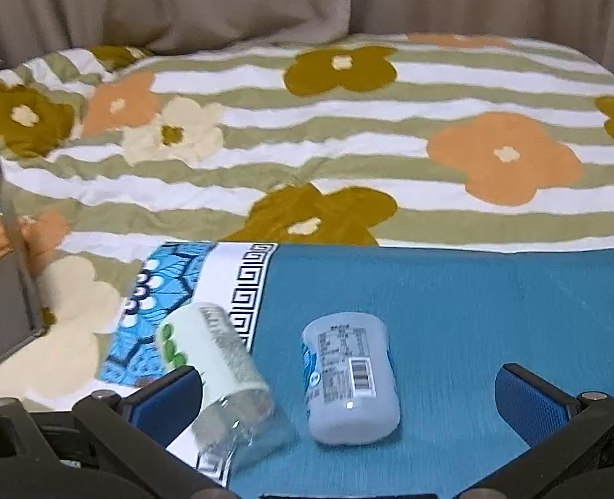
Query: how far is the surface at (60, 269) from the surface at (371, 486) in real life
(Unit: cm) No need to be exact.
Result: Around 67 cm, point to point.
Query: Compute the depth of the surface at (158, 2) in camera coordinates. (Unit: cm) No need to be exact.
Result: The surface at (158, 2) sits about 127 cm away.
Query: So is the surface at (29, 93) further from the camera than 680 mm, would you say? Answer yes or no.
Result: Yes.
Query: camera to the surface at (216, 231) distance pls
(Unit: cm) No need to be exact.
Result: Close to 74 cm.
